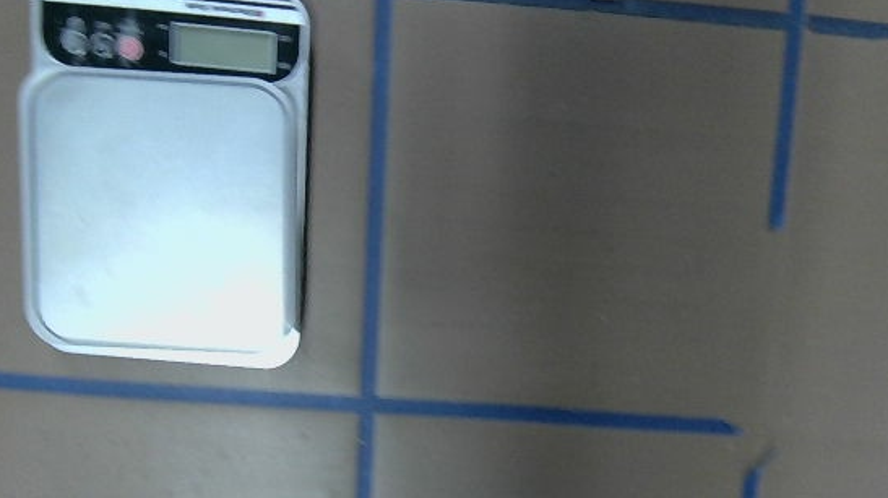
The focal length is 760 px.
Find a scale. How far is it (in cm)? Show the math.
Pixel: (166, 91)
Opposite edges: (22, 163), (306, 173)
Apparent size = √((306 - 22)² + (173 - 163)²) = 284 px
Actual size ≈ 15.4 cm
Depth = focal length × actual size / apparent size = 760 × 15.4 / 284 = 41.2 cm
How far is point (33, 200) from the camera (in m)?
0.418
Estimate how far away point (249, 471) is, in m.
0.466
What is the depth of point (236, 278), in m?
0.426
